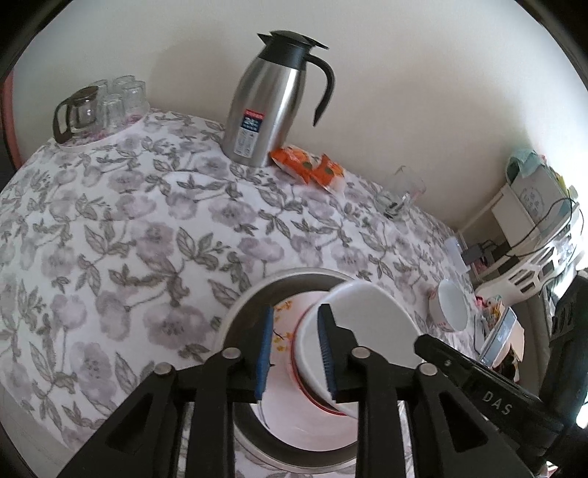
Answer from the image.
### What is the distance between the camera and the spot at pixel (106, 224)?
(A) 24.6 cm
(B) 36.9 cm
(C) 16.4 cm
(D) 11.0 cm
A

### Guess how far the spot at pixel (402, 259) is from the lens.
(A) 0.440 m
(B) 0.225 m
A

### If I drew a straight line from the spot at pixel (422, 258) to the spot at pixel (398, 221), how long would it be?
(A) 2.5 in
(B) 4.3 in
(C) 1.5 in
B

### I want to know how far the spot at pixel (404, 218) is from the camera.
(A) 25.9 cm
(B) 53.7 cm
B

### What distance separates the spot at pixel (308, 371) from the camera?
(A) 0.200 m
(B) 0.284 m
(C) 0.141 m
C

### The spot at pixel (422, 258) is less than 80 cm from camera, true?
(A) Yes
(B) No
A

